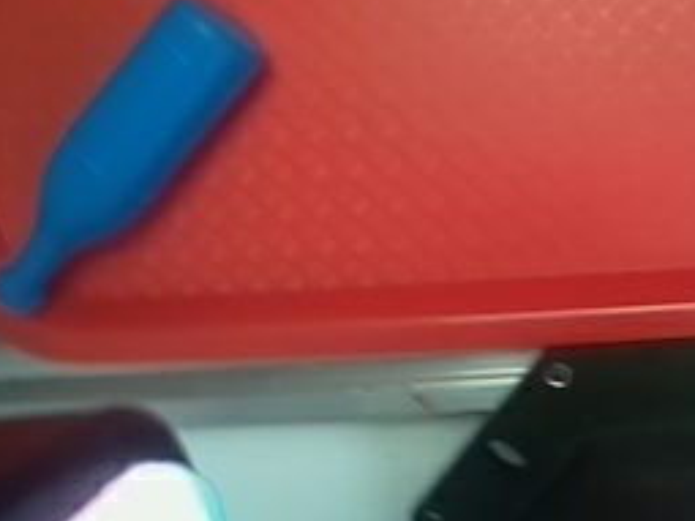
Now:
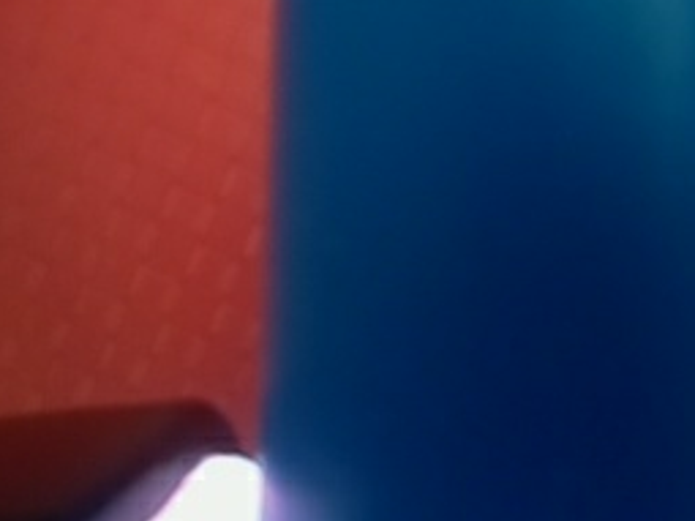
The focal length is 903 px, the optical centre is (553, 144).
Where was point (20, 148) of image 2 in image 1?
out of view
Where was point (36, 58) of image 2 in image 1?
out of view
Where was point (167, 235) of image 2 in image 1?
out of view
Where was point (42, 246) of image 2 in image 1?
out of view
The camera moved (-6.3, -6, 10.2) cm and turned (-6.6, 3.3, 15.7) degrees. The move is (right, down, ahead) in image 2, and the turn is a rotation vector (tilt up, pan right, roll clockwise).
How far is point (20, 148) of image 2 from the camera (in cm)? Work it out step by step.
Match in image 1: out of view, so can't triangulate
Depth by eye ≈ 15.4 cm
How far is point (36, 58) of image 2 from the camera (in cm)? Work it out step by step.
Match in image 1: out of view, so can't triangulate
Depth by eye ≈ 15.3 cm
